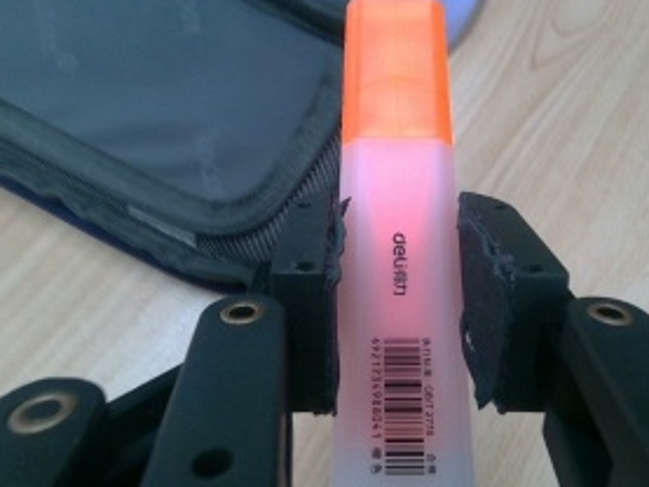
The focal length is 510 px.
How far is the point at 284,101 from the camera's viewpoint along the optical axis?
0.176 meters

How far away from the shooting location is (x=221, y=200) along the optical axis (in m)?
0.168

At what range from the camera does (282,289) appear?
0.081m

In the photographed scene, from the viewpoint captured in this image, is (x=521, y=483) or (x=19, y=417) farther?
(x=521, y=483)

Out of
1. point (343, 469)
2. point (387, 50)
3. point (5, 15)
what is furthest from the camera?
point (5, 15)

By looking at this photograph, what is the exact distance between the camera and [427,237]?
0.103 meters

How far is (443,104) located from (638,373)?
0.078m

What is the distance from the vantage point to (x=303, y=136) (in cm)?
17.2

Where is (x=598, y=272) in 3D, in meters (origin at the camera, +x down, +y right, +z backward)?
(0.011, 0.099, -0.175)

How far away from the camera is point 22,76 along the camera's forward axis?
18.6cm

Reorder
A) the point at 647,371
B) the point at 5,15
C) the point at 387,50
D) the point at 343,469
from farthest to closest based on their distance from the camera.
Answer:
the point at 5,15 > the point at 387,50 > the point at 343,469 > the point at 647,371

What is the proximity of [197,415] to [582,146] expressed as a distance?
0.196 metres

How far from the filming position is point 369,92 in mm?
123

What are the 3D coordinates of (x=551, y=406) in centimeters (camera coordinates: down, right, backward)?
(2.6, 3.6, -7.9)

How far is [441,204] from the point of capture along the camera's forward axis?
0.107 meters

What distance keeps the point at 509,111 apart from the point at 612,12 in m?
0.092

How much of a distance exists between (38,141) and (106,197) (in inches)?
1.21

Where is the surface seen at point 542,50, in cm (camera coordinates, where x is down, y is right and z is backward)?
(-9.0, 10.1, -22.7)

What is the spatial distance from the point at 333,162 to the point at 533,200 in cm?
8.0

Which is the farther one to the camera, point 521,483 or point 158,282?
point 158,282

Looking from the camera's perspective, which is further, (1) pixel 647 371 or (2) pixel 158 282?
(2) pixel 158 282

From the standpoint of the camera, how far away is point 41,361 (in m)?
0.162

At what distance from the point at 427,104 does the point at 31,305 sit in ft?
0.457
